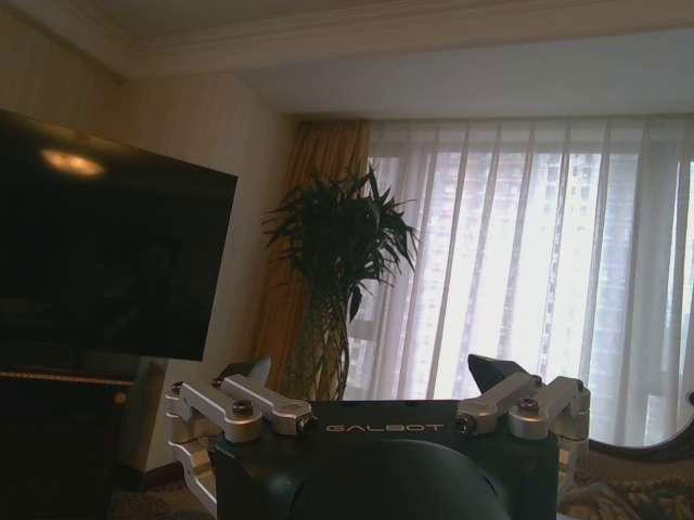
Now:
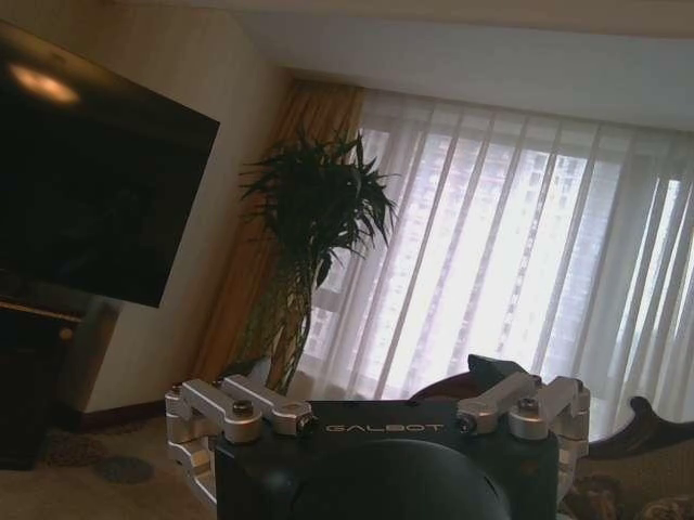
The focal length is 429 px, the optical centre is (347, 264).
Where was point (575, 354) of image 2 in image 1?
[623, 349]
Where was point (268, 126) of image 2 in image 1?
[282, 170]
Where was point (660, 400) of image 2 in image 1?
out of view
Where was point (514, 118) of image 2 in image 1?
[520, 125]
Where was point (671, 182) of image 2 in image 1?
[692, 162]
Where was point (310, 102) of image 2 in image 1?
[319, 141]
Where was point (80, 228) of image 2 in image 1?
[122, 295]
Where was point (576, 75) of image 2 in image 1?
[575, 77]
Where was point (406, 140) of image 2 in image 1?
[416, 161]
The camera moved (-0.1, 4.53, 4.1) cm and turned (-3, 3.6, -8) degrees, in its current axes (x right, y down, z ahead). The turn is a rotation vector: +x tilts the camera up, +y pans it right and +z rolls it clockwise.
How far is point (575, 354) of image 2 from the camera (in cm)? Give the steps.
Match in image 1: (623, 349)
Lens distortion: small
With the camera's turn undone = (623, 349) rotated by (3, -3.6, 8) degrees = (572, 357)
Shift in x = 572 - 575 = -3 px, too small to triangulate
Estimated depth ≈ 222.7 cm
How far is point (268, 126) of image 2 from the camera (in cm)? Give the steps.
Match in image 1: (282, 170)
Lens distortion: small
With the camera's turn undone = (282, 170) rotated by (3, -3.6, 8) degrees = (269, 135)
Shift in y = 135 - 126 = 9 px, too small to triangulate
Estimated depth ≈ 275.2 cm
